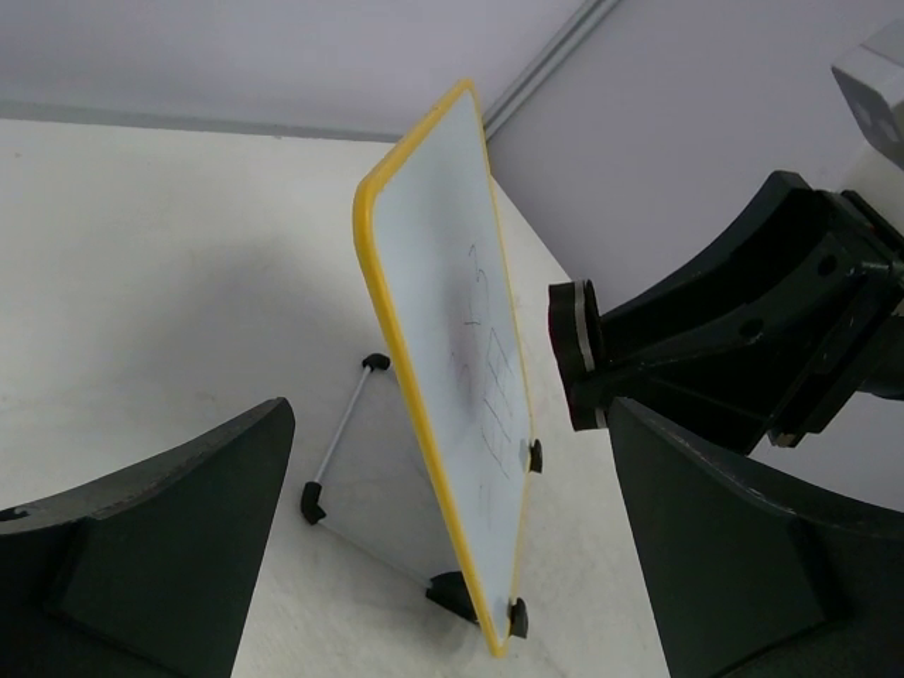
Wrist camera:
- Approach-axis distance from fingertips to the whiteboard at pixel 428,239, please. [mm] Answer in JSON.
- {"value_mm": 106}
